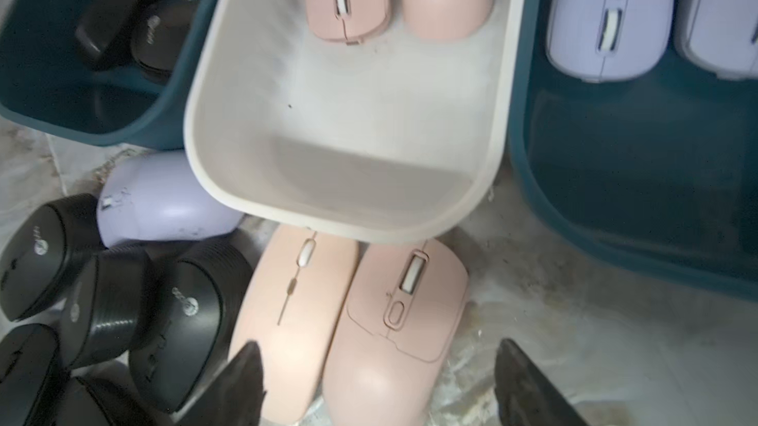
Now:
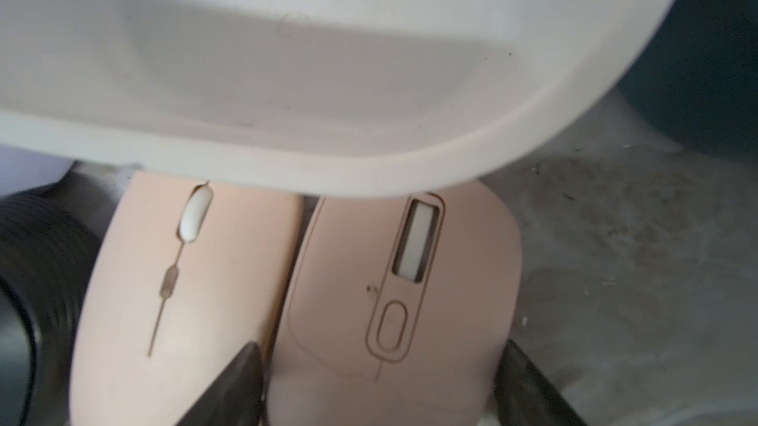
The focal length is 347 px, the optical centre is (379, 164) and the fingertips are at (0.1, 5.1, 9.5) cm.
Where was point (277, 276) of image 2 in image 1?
[343, 288]
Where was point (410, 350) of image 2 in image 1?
[404, 325]
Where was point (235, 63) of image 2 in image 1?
[328, 175]
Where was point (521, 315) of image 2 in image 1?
[477, 327]
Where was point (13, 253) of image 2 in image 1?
[216, 265]
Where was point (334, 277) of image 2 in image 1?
[372, 288]
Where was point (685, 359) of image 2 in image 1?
[574, 364]
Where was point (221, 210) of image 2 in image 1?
[319, 251]
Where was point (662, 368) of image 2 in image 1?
[560, 369]
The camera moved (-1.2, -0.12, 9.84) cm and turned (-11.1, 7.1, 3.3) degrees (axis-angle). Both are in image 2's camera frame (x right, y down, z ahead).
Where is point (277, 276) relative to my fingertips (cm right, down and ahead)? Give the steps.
In image 1: (343, 288)
Lens distortion: small, but non-square pixels can throw off triangulation
Estimated depth: about 9.9 cm
Right of the camera: about -2.9 cm
Down from the camera: about 3.0 cm
Offset = (right, down, depth) - fingertips = (-2.9, 3.0, 9.9) - (0.1, 5.1, 9.5) = (-3.0, -2.1, 0.4) cm
If I closed now, would that point be between the fingertips? maybe
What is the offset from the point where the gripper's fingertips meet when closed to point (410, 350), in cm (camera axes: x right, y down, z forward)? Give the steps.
In image 1: (404, 325)
Lens distortion: small
Corrected for the turn = (404, 325) rotated by (11.1, -7.1, -3.3) degrees = (367, 248)
Parallax in y = 248 - 350 = -102 px
Pixels from centre = 248 - 164 = 84 px
Depth = (focal length * move down - pixels from centre * move ahead) / parallax = (347 * (-0.12) - 84 * 9.84) / (-102) = (-41.64 - 826.56) / (-102) = -868.2 / (-102) = 8.5 cm
Right of the camera: about 0.8 cm
Down from the camera: about 4.3 cm
Offset = (right, down, depth) - fingertips = (0.8, 4.3, 8.5) - (0.1, 5.1, 9.5) = (0.7, -0.8, -1.0) cm
If I closed now, would that point be between the fingertips? maybe
